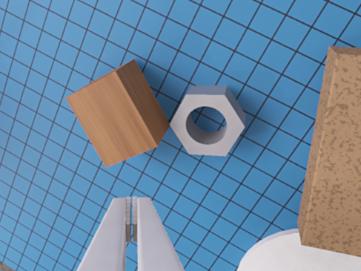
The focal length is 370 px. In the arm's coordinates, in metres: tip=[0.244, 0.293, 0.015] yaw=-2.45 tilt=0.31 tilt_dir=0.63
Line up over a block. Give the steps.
Block: at (120, 114)
Spot straight below the gripper: (160, 153)
Error right in the picture ≈ -0.014 m
Error up in the picture ≈ 0.034 m
Picture right, in the arm's axes = (cos(yaw), sin(yaw)) = (cos(-2.45), sin(-2.45)) = (-0.770, -0.638)
Picture up, in the arm's axes = (-sin(yaw), cos(yaw)) = (0.638, -0.770)
Move = error right × picture right + error up × picture up = -0.014 × (-0.770, -0.638) + 0.034 × (0.638, -0.770) = (0.032, -0.017) m
New position = tip + move = (0.244, 0.293) + (0.032, -0.017) = (0.276, 0.276) m
Distance to move = √(0.032² + (-0.017)²) = 0.036 m
Already lined up (within 0.02 m)? 0.036 ≥ 0.02, so no
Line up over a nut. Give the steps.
Nut: at (202, 137)
Spot straight below the gripper: (160, 153)
Error right in the picture ≈ 0.025 m
Error up in the picture ≈ 0.017 m
Picture right, in the arm's axes = (cos(yaw), sin(yaw)) = (cos(-2.45), sin(-2.45)) = (-0.770, -0.638)
Picture up, in the arm's axes = (-sin(yaw), cos(yaw)) = (0.638, -0.770)
Move = error right × picture right + error up × picture up = 0.025 × (-0.770, -0.638) + 0.017 × (0.638, -0.770) = (-0.008, -0.029) m
New position = tip + move = (0.244, 0.293) + (-0.008, -0.029) = (0.236, 0.264) m
Distance to move = √((-0.008)² + (-0.029)²) = 0.030 m
Already lined up (within 0.02 m)? 0.030 ≥ 0.02, so no
